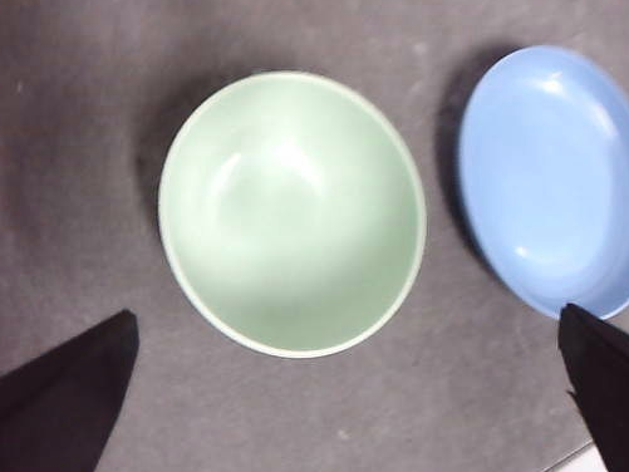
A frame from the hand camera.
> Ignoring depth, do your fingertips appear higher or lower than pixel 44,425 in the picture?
In the picture, the fingertips appear higher than pixel 44,425.
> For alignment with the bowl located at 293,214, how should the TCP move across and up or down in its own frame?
You'd move 3.4 cm left and 5.5 cm down.
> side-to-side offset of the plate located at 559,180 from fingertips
15.8 cm right.
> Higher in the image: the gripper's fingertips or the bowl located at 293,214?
In the image, the bowl located at 293,214 appears higher than the gripper's fingertips.
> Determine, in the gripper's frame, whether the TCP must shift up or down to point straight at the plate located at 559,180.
The gripper should go down.
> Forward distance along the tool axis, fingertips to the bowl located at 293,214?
18.9 cm.
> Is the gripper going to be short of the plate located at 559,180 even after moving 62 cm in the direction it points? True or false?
False
